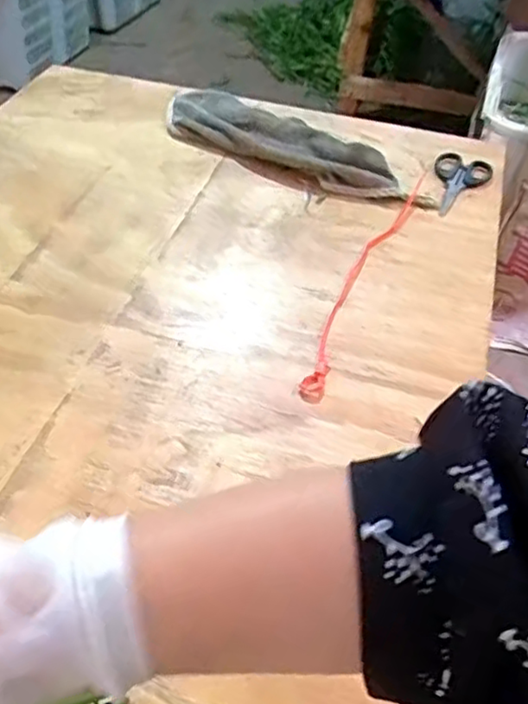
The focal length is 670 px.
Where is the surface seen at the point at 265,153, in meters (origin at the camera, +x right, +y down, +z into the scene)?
(0.002, -0.224, 0.746)

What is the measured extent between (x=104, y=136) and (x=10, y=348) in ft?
1.15

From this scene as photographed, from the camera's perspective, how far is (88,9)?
2.11 metres

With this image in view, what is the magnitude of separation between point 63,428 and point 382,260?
0.34 m

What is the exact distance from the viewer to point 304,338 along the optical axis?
0.57 meters

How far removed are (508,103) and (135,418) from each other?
5.304 feet

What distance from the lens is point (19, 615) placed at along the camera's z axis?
0.634 ft

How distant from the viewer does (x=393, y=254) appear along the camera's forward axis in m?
0.65

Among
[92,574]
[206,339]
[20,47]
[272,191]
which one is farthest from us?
[20,47]

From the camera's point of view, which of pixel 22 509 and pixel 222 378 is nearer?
pixel 22 509

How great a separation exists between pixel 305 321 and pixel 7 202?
1.099 feet

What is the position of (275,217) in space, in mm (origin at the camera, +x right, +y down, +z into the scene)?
(11, -138, 679)

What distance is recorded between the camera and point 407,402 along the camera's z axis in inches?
20.51

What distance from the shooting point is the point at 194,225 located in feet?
2.20

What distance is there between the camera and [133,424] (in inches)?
19.36

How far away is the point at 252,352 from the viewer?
551 millimetres

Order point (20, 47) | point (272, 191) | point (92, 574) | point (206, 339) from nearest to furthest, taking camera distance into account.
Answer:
point (92, 574) < point (206, 339) < point (272, 191) < point (20, 47)

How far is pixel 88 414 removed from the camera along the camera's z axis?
497mm

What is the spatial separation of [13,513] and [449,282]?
1.396 ft

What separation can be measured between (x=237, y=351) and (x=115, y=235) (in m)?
0.19

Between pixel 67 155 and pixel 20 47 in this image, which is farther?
pixel 20 47

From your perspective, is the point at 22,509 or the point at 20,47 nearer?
the point at 22,509

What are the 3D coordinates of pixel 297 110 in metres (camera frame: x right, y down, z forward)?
(0.041, -0.294, 0.810)
